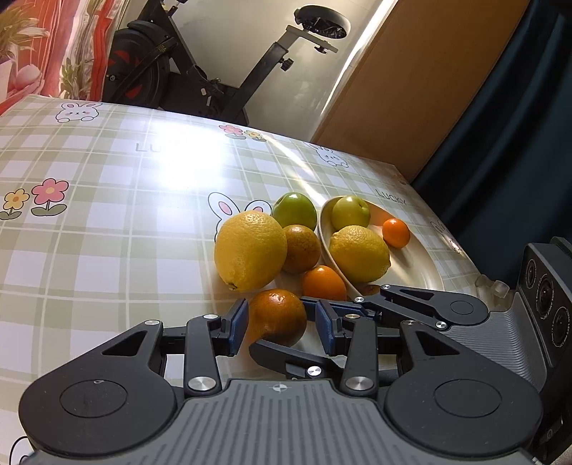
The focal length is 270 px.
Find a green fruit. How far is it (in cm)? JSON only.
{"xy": [292, 209], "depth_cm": 24.9}
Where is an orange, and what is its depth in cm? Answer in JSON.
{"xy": [320, 283], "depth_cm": 21.1}
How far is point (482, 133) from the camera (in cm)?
52.0
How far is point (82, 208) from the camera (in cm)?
18.6
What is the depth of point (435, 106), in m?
0.545
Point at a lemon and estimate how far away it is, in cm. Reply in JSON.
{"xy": [251, 246], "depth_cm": 17.8}
